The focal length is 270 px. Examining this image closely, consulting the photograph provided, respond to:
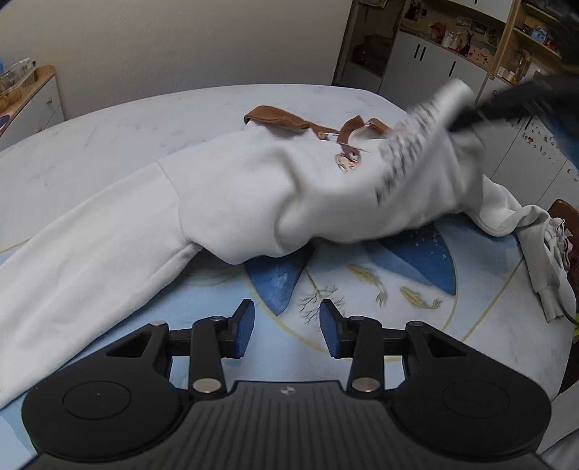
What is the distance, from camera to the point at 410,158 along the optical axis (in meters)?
0.182

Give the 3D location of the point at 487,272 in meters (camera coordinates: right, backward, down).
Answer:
(0.243, -0.274, 0.027)

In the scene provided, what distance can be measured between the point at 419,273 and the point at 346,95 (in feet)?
1.582

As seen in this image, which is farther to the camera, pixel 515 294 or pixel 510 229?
pixel 510 229

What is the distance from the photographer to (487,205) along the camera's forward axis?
324 millimetres

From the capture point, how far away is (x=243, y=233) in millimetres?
181

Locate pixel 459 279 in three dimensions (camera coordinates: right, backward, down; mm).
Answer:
(184, -257, 32)

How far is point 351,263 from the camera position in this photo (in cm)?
24.4

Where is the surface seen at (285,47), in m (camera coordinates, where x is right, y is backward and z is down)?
(-0.018, -0.928, -0.849)

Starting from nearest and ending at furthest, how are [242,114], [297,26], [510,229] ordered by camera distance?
[510,229] → [242,114] → [297,26]

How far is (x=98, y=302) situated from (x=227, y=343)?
15.2 centimetres

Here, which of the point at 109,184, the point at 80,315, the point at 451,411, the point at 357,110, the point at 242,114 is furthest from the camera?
the point at 357,110

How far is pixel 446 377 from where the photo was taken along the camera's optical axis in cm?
6.0

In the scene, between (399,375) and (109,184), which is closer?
(399,375)

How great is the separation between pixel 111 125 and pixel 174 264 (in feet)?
1.066

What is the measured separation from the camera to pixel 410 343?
0.282 feet

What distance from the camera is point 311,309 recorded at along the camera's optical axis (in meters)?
0.209

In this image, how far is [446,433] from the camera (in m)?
0.042

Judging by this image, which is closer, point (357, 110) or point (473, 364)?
point (473, 364)

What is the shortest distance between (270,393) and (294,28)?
4.081 feet

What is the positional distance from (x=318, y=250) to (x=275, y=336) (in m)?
0.091

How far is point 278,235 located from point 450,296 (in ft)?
0.615

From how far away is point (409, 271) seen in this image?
25.1 cm
